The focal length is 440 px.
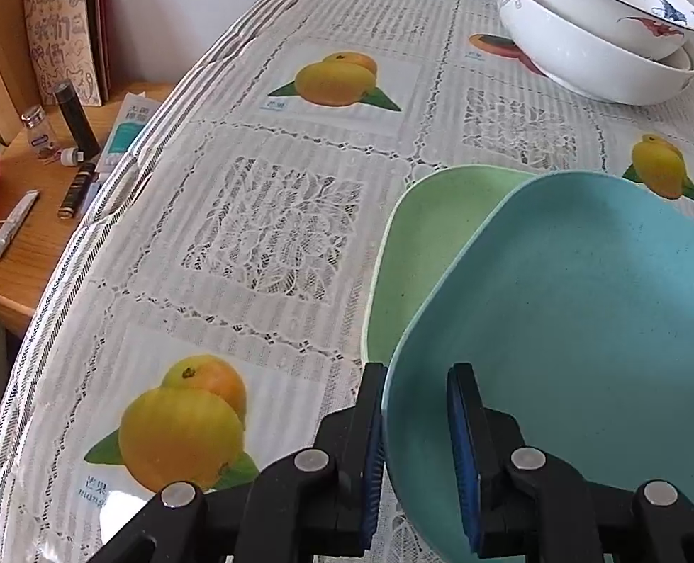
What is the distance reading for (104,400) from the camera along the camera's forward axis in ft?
0.56

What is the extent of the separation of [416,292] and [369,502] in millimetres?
109

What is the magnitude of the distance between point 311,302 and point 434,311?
90 millimetres

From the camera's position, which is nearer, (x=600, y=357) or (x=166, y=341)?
(x=600, y=357)

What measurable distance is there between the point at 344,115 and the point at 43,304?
0.21 meters

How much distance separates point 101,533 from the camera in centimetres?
14.0

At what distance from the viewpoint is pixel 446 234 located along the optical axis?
188 mm

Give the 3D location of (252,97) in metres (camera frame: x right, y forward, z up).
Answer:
(-0.067, 0.271, 0.122)

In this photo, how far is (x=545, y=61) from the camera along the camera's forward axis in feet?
0.90

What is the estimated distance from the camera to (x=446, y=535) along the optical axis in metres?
0.10

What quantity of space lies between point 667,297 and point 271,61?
0.966 ft

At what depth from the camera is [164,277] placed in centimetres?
20.2

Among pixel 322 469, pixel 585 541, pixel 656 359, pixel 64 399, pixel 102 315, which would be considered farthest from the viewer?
pixel 102 315

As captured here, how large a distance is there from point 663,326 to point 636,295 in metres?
0.02

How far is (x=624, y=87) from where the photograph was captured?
25.1 centimetres

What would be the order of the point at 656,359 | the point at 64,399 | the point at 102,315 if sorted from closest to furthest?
1. the point at 656,359
2. the point at 64,399
3. the point at 102,315

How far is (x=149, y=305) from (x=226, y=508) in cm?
14.5

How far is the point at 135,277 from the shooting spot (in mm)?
202

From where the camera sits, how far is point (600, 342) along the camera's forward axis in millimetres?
132

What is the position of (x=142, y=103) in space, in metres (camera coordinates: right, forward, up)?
(-0.262, 0.468, 0.214)

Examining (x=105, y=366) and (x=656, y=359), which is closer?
(x=656, y=359)

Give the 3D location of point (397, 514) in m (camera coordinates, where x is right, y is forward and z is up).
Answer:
(0.017, 0.155, -0.092)
